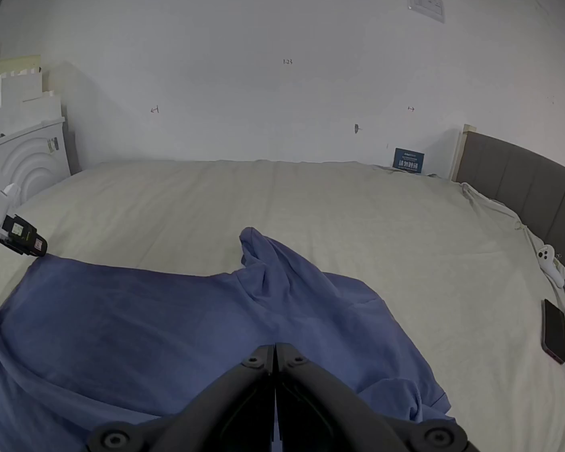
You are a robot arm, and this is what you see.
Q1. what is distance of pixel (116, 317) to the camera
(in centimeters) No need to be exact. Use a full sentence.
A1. Pixel (116, 317) lies at roughly 21 cm from the camera.

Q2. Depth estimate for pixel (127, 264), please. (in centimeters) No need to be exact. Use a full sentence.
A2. Pixel (127, 264) has a depth from the camera of 30 cm.

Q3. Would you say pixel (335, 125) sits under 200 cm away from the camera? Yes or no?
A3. Yes.

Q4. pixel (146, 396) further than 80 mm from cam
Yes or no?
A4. Yes.

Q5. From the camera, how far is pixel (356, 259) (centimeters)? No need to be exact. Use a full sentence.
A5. Relative to the camera, pixel (356, 259) sits at a depth of 35 cm.

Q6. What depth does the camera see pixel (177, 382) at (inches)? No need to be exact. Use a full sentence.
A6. Looking through the camera, pixel (177, 382) is about 6 in away.

